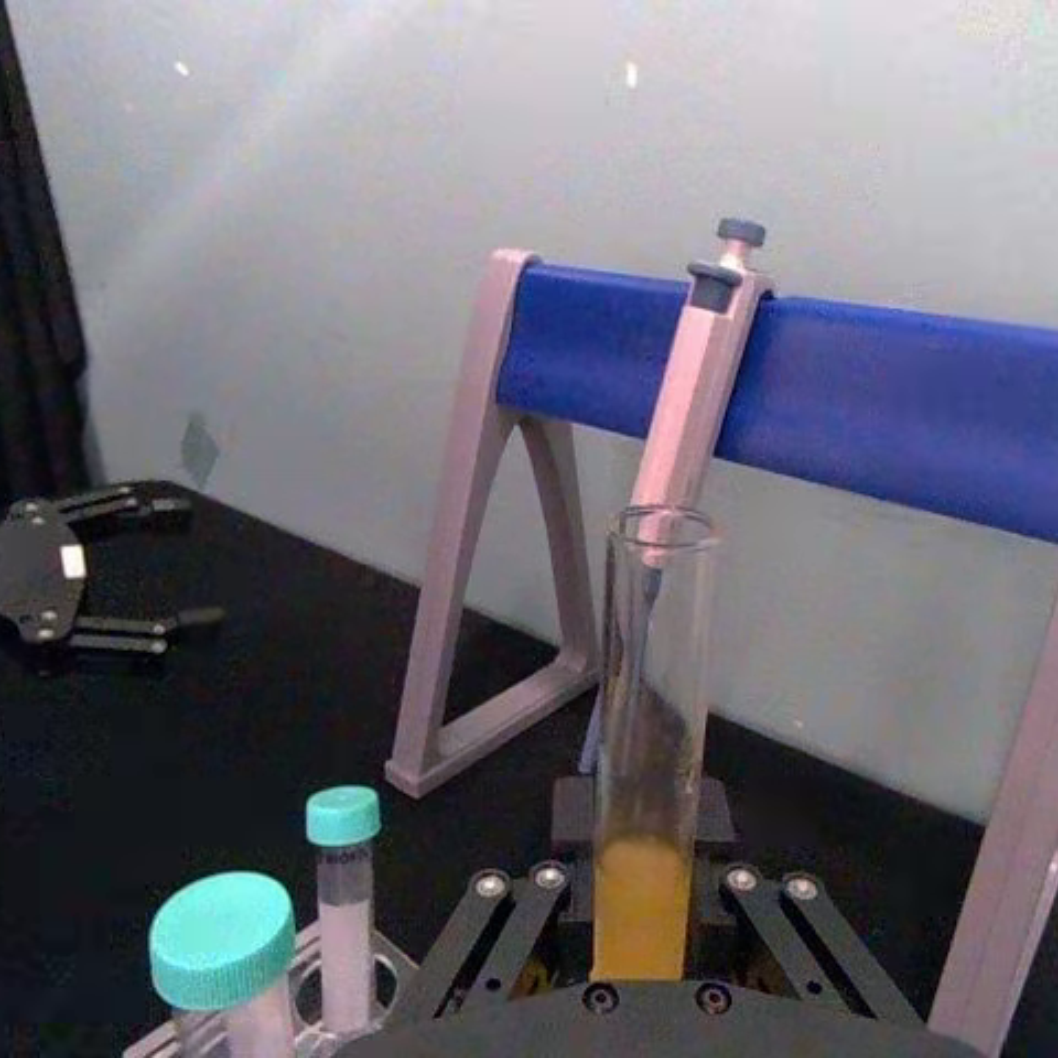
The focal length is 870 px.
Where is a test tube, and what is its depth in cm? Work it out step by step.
Position in the image: (223, 931)
Edges: (153, 965), (289, 965)
Size in pixels = 289 − 153 = 136 px
Physical size ≈ 3.2 cm
Distance from the camera = focal length × physical size ÷ size in pixels = 870 × 3.2 ÷ 136 = 20.5 cm
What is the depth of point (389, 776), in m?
0.464
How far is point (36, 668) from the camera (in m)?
0.360
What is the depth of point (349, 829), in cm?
25.5
